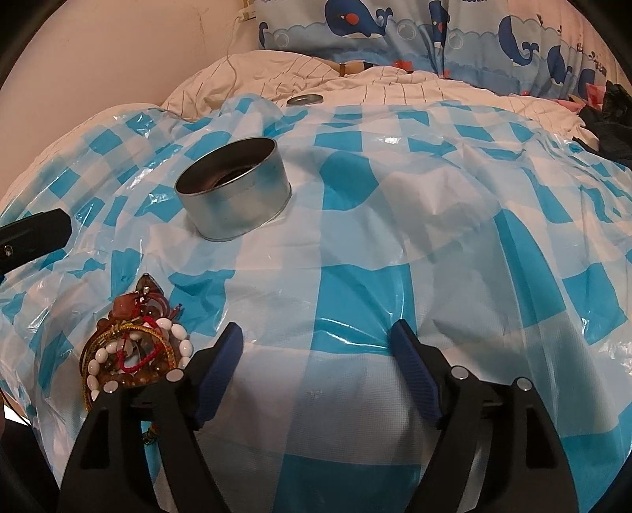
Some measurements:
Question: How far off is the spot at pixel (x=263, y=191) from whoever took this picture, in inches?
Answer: 6.9 in

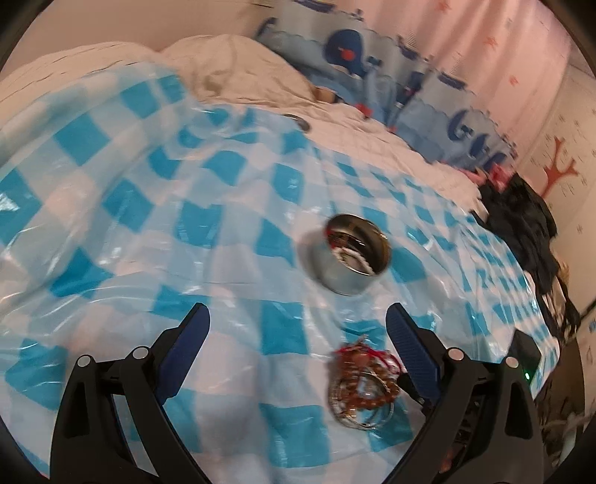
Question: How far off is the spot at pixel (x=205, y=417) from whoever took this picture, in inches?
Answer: 4.6 in

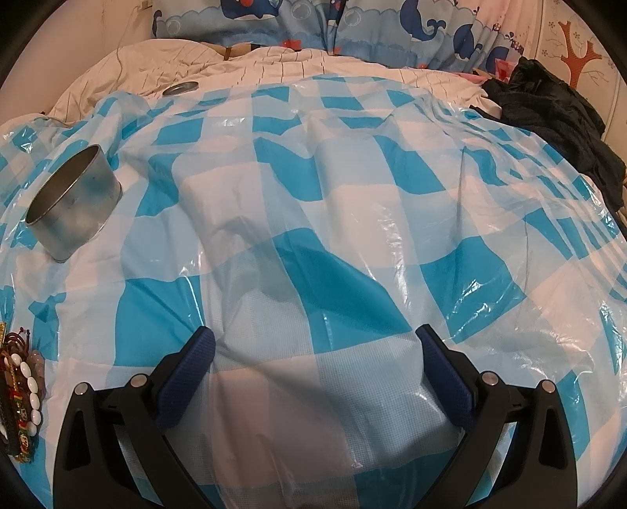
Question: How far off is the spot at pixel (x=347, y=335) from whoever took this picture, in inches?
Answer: 3.7 in

